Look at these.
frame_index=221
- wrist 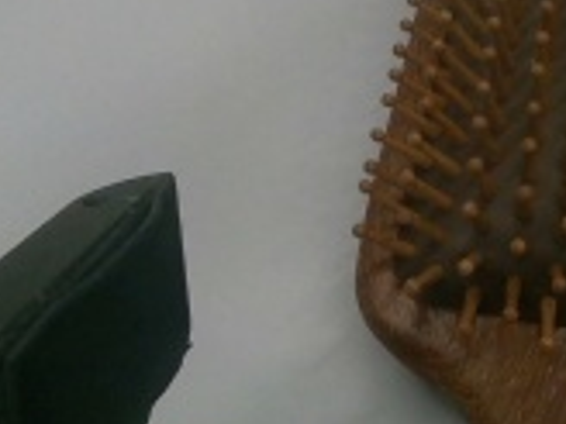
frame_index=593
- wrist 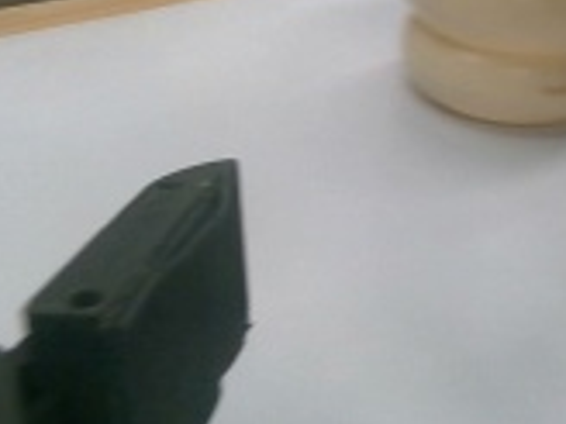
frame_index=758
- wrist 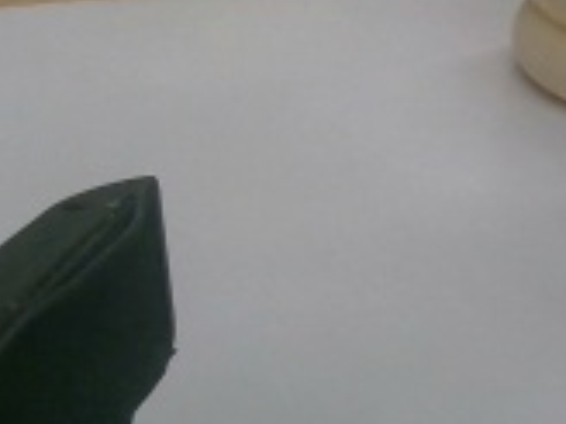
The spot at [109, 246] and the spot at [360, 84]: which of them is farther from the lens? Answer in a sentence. The farther one is the spot at [360, 84].
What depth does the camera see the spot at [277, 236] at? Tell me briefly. Estimated at 241 mm.
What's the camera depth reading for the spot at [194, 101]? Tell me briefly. About 311 mm.
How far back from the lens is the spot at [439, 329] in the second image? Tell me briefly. Roughly 216 mm.
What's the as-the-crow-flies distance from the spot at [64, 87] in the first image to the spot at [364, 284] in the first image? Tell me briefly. Best guess: 103 mm.
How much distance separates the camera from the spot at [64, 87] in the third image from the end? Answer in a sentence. That's 213 mm.
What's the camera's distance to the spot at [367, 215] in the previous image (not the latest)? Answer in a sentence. The spot at [367, 215] in the previous image (not the latest) sits about 261 mm away.
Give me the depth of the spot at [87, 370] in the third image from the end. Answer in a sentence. That's 79 mm.
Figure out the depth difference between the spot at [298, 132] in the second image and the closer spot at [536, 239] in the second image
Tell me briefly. Around 67 mm, I think.
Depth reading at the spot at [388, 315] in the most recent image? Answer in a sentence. That's 209 mm.
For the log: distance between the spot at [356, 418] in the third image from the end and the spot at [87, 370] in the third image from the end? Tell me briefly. Looks like 97 mm.
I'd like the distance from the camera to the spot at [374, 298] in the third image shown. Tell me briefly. Depth: 216 mm.
